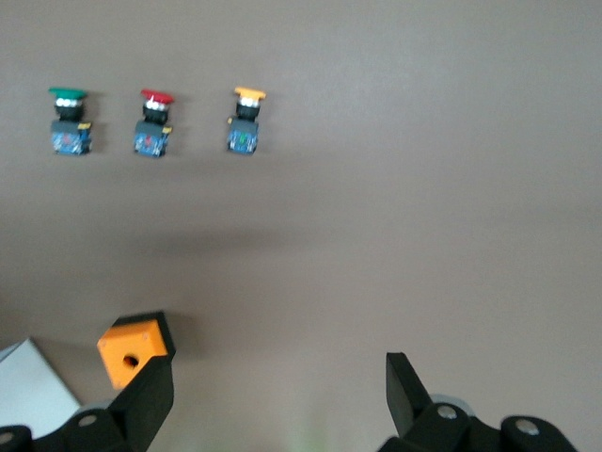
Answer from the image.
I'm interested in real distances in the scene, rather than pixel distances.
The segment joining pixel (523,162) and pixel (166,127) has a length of 0.489 m.
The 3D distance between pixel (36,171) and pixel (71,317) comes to 0.223 m.
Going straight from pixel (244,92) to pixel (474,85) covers 0.301 m.
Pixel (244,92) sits 0.444 m from the camera.
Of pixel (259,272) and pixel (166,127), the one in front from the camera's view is pixel (166,127).
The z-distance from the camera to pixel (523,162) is 0.510 m.
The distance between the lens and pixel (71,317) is 0.552 m.
